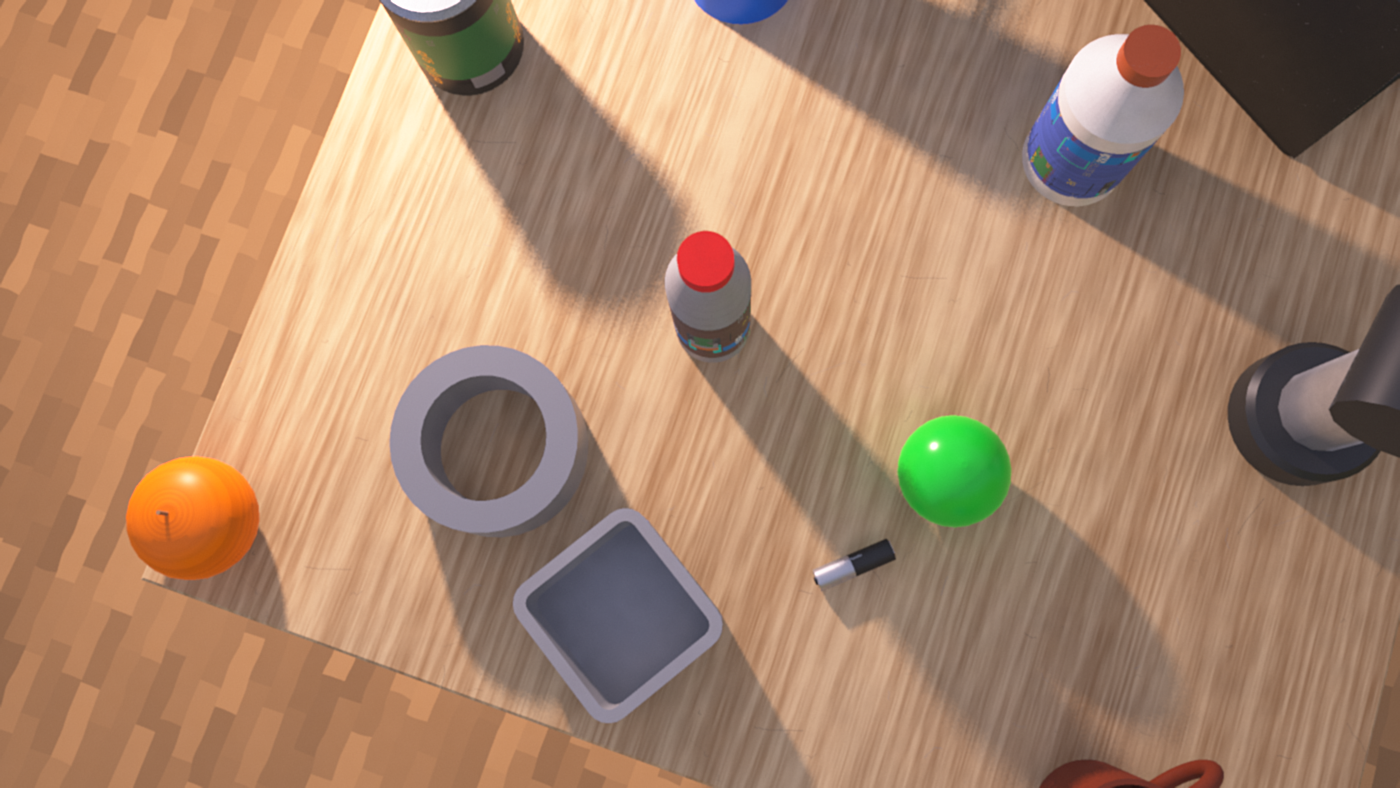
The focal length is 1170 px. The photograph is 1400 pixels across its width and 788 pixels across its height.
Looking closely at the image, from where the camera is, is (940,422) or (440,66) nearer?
(940,422)

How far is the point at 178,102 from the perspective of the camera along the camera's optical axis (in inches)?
60.95

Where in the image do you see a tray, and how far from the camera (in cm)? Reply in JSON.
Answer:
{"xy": [617, 615], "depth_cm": 72.3}

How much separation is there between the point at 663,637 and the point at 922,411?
0.21 metres

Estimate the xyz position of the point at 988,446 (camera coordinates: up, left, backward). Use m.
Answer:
(-0.030, -0.166, -0.676)

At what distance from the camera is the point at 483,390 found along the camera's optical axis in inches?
29.48

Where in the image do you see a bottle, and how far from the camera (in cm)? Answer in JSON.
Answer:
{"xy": [709, 297], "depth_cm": 62.8}

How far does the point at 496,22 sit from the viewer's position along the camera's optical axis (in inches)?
28.58

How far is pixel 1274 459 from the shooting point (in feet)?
2.29

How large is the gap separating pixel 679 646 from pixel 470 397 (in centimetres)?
20.6

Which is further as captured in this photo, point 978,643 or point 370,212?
point 370,212

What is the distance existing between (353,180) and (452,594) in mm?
284

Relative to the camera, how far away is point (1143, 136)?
2.152 feet

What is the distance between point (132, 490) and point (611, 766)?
27.01 inches

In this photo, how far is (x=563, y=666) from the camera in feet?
2.23

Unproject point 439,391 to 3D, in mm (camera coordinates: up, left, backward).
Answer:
(2, 157, -706)

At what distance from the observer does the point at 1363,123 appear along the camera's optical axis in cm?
76.5

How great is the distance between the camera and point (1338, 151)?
762 mm

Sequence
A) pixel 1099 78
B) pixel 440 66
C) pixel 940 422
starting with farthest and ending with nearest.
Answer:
pixel 440 66 > pixel 940 422 > pixel 1099 78
